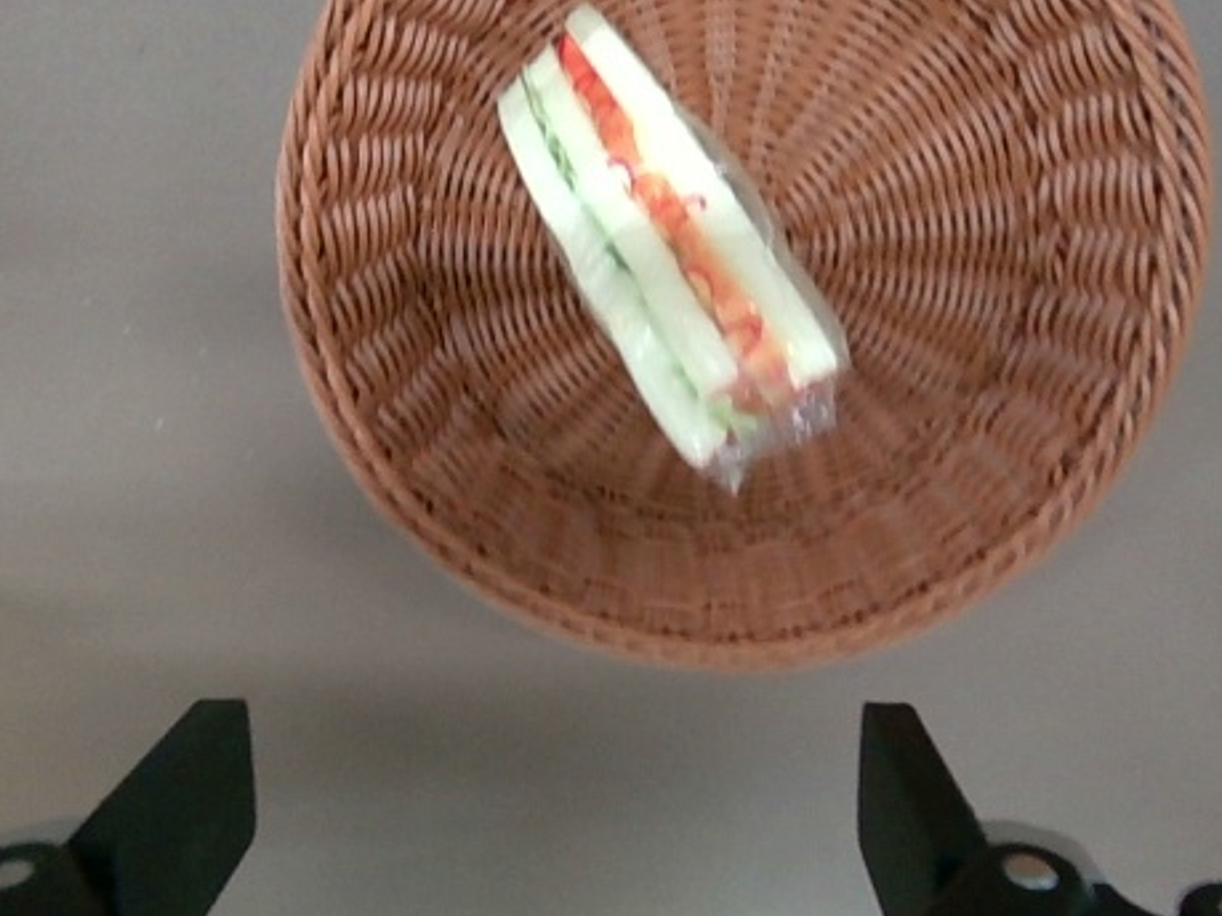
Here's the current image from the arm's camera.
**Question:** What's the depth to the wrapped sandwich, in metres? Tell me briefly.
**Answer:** Close to 0.261 m.

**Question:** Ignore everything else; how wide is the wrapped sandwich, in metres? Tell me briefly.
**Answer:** roughly 0.053 m

